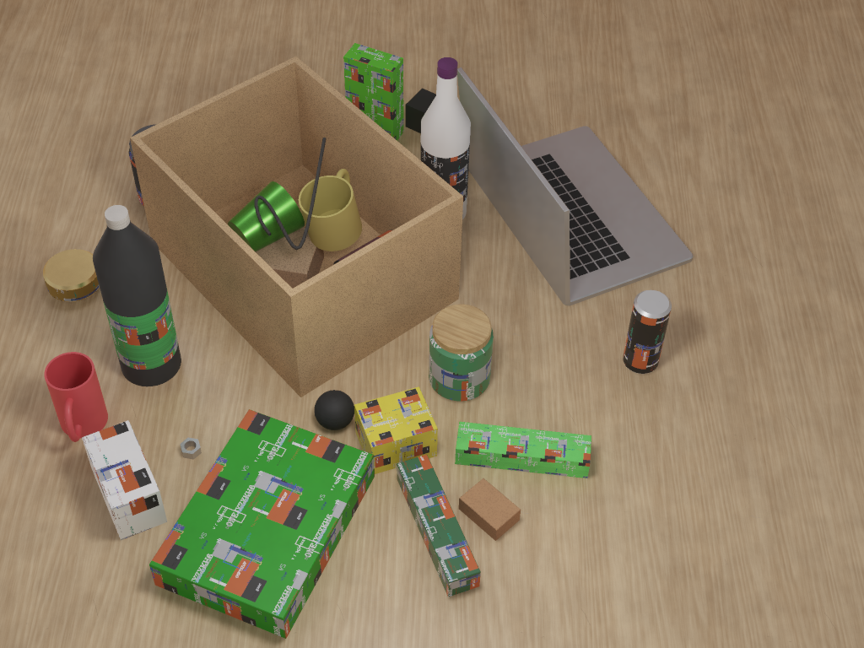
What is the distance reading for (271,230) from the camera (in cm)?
199.5

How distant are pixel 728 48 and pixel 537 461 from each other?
1.022 m

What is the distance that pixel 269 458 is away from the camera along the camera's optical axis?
5.893 feet

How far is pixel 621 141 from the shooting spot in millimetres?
2295

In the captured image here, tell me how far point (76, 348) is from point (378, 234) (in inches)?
19.72

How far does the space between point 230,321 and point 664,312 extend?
64.3 cm

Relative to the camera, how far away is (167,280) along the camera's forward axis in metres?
2.073

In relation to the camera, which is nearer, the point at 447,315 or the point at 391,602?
the point at 391,602

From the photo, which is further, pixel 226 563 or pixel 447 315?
pixel 447 315

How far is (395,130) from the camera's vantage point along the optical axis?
2.259m

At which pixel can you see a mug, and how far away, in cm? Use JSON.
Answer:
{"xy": [79, 402], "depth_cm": 181.9}

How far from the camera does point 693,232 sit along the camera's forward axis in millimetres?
2157

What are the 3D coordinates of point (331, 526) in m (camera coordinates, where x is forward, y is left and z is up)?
(1.730, 0.130, -0.261)

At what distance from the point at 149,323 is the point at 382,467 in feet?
1.237

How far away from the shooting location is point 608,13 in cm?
252.6

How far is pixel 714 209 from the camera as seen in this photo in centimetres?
219.1

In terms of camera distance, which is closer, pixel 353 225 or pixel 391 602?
pixel 391 602

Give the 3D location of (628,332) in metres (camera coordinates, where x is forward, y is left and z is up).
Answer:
(1.932, -0.283, -0.013)
